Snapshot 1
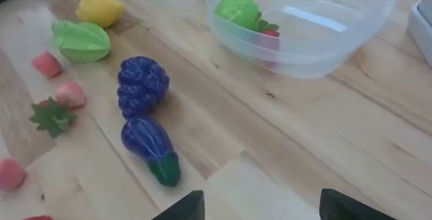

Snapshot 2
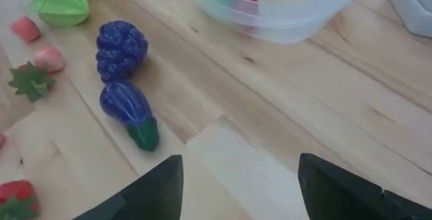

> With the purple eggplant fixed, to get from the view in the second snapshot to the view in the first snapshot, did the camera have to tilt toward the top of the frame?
yes
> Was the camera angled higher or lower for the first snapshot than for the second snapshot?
higher
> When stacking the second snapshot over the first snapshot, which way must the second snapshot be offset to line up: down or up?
down
